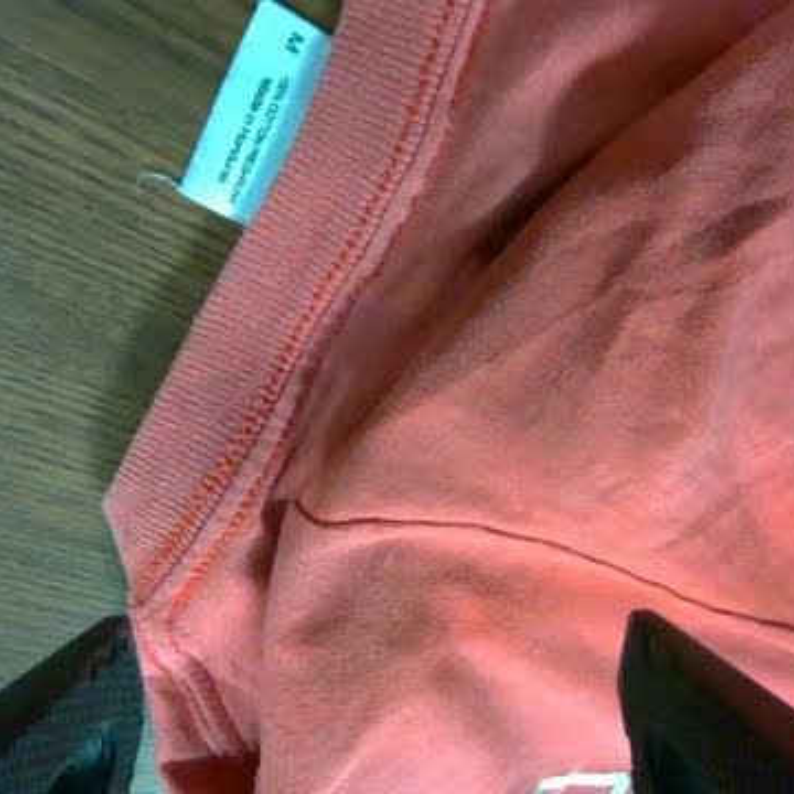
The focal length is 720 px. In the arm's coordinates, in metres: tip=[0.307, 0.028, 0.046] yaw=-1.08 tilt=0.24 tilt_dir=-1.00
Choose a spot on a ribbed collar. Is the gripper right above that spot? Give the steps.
Ribbed collar: pixel (274, 351)
Spot straight below the gripper: (322, 466)
Error right in the picture ≈ -0.007 m
Error up in the picture ≈ 0.022 m
Picture right, in the arm's axes = (cos(yaw), sin(yaw)) = (cos(-1.08), sin(-1.08)) = (0.471, -0.882)
Picture up, in the arm's axes = (-sin(yaw), cos(yaw)) = (0.882, 0.471)
Move = error right × picture right + error up × picture up = -0.007 × (0.471, -0.882) + 0.022 × (0.882, 0.471) = (0.016, 0.017) m
Target = tip + move = (0.307, 0.028) + (0.016, 0.017) = (0.323, 0.045) m
Length of the move = √(0.016² + 0.017²) = 0.023 m
Lined up (within 0.02 m)? 0.023 ≥ 0.02, so no
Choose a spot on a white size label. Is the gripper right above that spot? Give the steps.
White size label: pixel (256, 109)
Spot straight below the gripper: (322, 466)
Error right in the picture ≈ -0.008 m
Error up in the picture ≈ 0.064 m
Picture right, in the arm's axes = (cos(yaw), sin(yaw)) = (cos(-1.08), sin(-1.08)) = (0.471, -0.882)
Picture up, in the arm's axes = (-sin(yaw), cos(yaw)) = (0.882, 0.471)
Move = error right × picture right + error up × picture up = -0.008 × (0.471, -0.882) + 0.064 × (0.882, 0.471) = (0.053, 0.037) m
Target = tip + move = (0.307, 0.028) + (0.053, 0.037) = (0.360, 0.065) m
Length of the move = √(0.053² + 0.037²) = 0.065 m
Lined up (within 0.02 m)? 0.065 ≥ 0.02, so no
